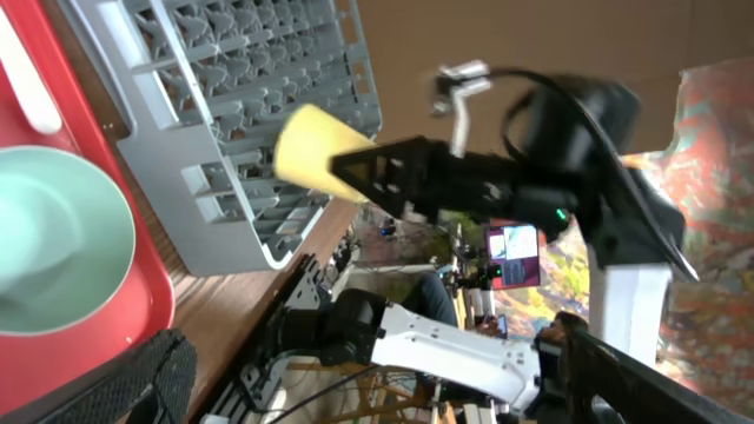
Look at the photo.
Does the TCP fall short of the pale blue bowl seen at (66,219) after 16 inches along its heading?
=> no
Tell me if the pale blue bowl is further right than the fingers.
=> no
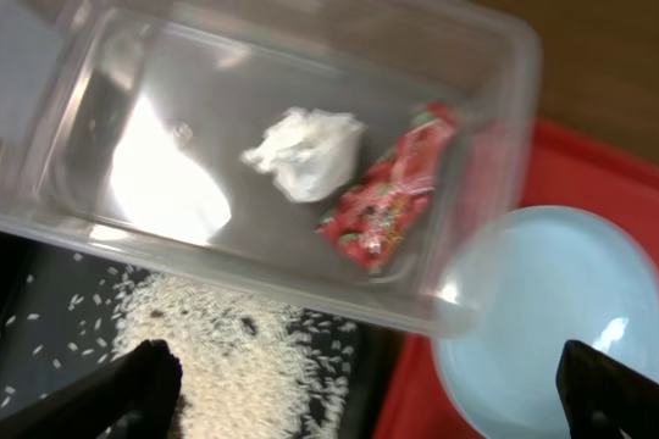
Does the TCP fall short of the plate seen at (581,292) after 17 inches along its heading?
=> no
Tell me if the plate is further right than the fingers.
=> yes
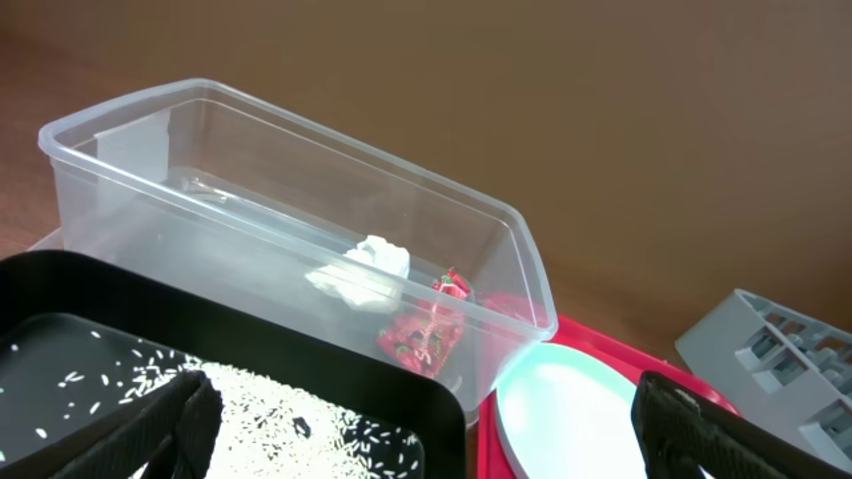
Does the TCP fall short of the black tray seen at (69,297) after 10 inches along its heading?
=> no
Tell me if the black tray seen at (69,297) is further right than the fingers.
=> no
